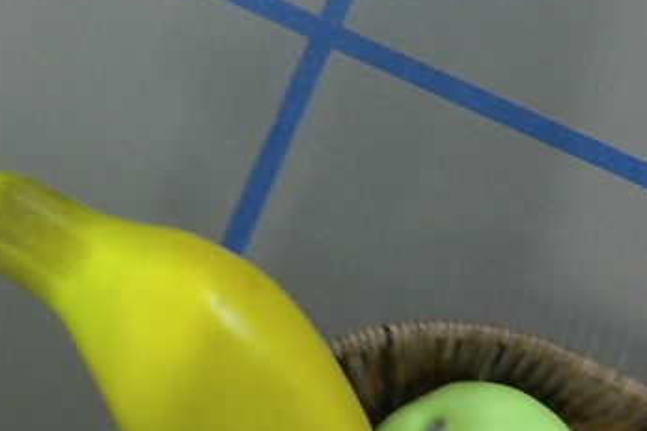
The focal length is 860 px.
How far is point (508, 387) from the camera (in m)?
0.290
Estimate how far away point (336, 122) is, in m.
0.347
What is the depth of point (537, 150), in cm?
34.8
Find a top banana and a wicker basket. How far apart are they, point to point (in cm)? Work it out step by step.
Top banana: pixel (234, 405), depth ≈ 13.2 cm
Wicker basket: pixel (627, 422), depth ≈ 30.1 cm
Difference in the image plane ≈ 15.5 cm
Depth difference = 30.1 - 13.2 = 16.9 cm
Straight-line distance = √(difference in the image plane² + depth difference²) = √(15.5² + 16.9²) = 22.9 cm
